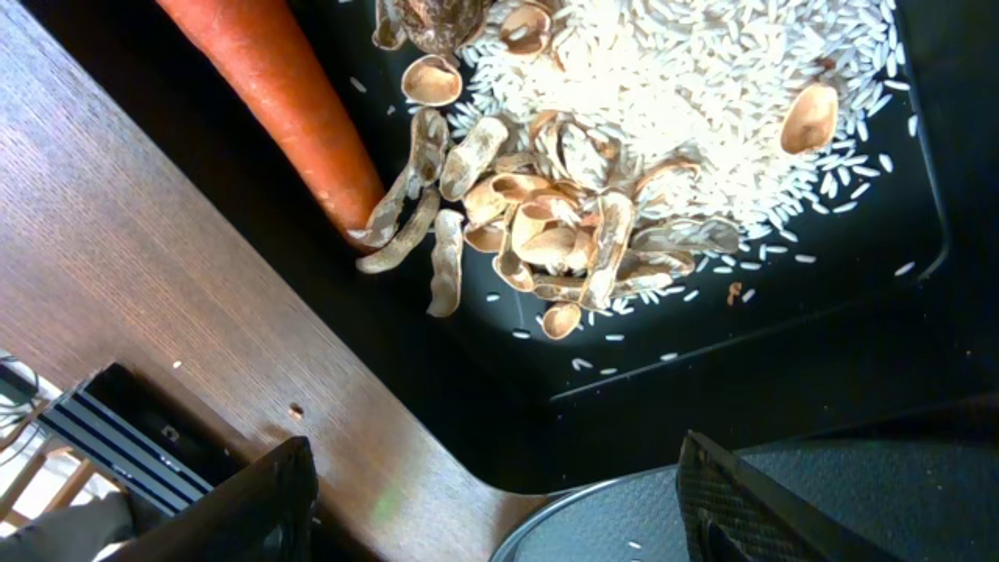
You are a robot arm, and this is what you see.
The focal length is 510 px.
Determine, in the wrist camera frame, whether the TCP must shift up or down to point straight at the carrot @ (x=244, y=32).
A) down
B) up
B)
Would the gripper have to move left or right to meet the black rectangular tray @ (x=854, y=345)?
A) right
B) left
A)
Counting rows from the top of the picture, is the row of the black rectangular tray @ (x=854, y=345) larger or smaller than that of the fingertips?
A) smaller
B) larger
A)
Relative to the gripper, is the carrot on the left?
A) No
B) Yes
B)
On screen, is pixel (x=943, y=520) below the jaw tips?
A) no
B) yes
B)
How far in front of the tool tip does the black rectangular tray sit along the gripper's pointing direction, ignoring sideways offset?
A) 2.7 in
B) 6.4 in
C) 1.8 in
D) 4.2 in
A)
